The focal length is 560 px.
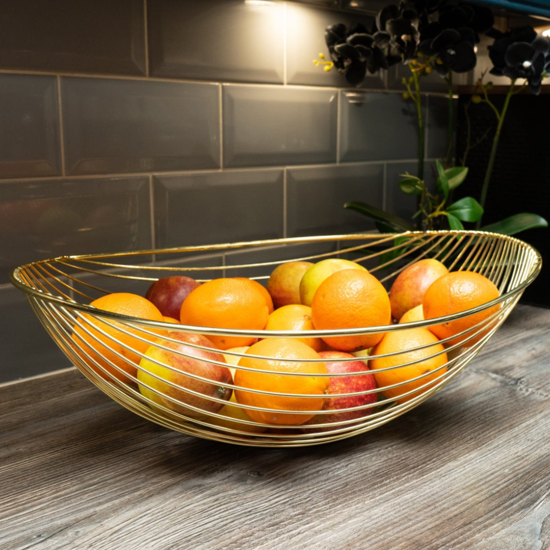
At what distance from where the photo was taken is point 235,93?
0.95 metres

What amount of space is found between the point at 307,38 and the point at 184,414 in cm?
79

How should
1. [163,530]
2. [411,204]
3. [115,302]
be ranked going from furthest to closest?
[411,204] → [115,302] → [163,530]

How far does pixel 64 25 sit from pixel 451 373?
0.67 m

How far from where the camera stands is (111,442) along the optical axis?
595 millimetres

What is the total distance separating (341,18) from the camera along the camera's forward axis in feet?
3.58

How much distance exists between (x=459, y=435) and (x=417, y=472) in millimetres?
100

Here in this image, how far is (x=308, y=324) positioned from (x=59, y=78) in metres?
0.49

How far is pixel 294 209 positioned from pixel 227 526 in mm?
705

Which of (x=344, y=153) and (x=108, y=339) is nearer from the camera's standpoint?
(x=108, y=339)

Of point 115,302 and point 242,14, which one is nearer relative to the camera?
point 115,302

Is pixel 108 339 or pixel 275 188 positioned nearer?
pixel 108 339

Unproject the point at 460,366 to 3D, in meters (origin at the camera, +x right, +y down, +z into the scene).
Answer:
(0.19, 0.09, 0.57)

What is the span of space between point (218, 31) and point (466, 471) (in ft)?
2.45

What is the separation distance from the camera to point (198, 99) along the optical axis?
91cm

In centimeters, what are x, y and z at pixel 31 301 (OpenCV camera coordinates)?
(-23, 3, 53)

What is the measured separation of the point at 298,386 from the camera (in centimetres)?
48

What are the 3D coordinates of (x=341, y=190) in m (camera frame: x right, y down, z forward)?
(0.14, -0.17, 1.15)

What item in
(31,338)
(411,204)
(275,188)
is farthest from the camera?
(411,204)

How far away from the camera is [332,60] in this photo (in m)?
1.06

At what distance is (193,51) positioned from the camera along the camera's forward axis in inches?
35.1

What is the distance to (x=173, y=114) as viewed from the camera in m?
0.89

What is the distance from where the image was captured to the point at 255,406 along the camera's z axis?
19.1 inches
